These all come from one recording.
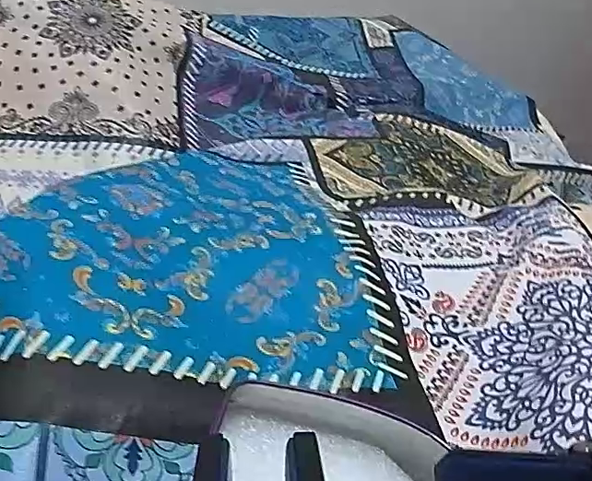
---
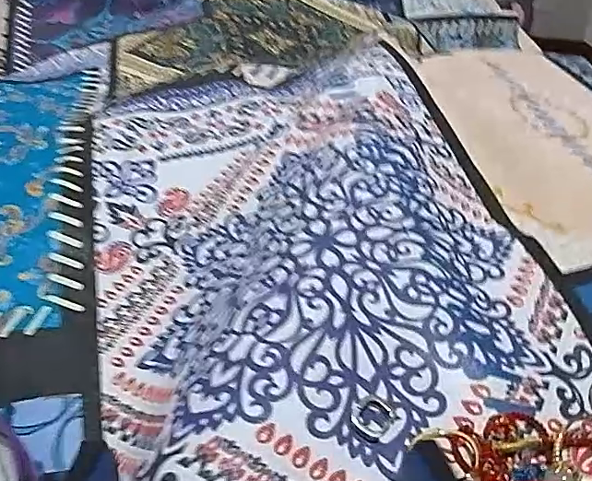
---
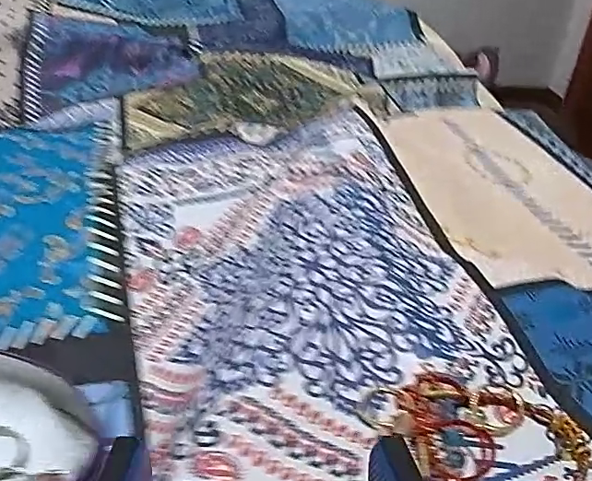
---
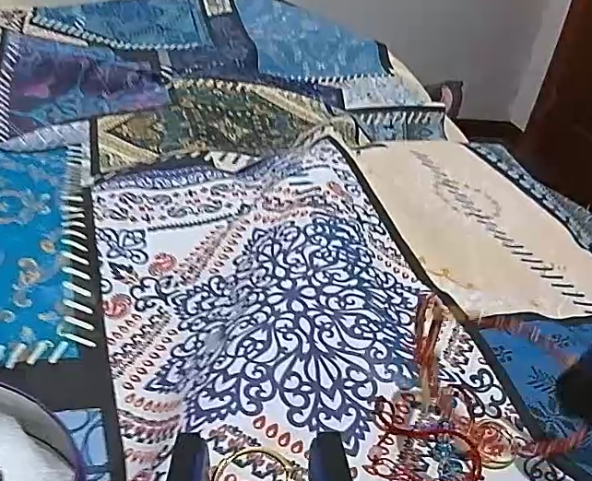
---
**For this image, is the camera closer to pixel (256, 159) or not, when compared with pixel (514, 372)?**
no

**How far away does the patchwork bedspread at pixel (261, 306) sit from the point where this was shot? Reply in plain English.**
Relative to the camera, the patchwork bedspread at pixel (261, 306) sits at a depth of 23.3 centimeters.

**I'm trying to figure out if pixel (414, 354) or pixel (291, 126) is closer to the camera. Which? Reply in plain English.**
Of pixel (414, 354) and pixel (291, 126), the camera is closer to pixel (414, 354).

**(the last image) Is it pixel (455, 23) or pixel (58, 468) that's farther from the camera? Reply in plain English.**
Comparing pixel (455, 23) with pixel (58, 468), the object at greater depth is pixel (455, 23).

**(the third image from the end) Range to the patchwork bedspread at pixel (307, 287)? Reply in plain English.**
The patchwork bedspread at pixel (307, 287) has a depth from the camera of 16.1 centimeters.

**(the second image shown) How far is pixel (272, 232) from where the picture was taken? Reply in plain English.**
The depth at pixel (272, 232) is 19.1 centimeters.

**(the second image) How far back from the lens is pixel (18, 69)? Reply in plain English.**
The z-distance from the camera to pixel (18, 69) is 45.8 centimeters.

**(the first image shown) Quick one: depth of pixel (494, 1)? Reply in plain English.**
Measured from the camera, pixel (494, 1) is 160.1 centimeters away.

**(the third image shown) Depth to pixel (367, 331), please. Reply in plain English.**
From the look of it, pixel (367, 331) is 21.5 centimeters from the camera.

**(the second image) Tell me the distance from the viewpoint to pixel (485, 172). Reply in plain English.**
In camera coordinates, pixel (485, 172) has a depth of 22.8 centimeters.

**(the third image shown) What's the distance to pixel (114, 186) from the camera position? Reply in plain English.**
The camera is separated from pixel (114, 186) by 32.3 centimeters.

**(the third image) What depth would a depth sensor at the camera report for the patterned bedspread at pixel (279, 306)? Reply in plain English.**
The camera is separated from the patterned bedspread at pixel (279, 306) by 22.1 centimeters.

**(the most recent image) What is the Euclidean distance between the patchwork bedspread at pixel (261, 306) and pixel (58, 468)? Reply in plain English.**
The straight-line distance between the patchwork bedspread at pixel (261, 306) and pixel (58, 468) is 10.5 centimeters.

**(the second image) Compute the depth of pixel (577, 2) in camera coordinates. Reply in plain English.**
The camera sees pixel (577, 2) at a depth of 187.7 centimeters.

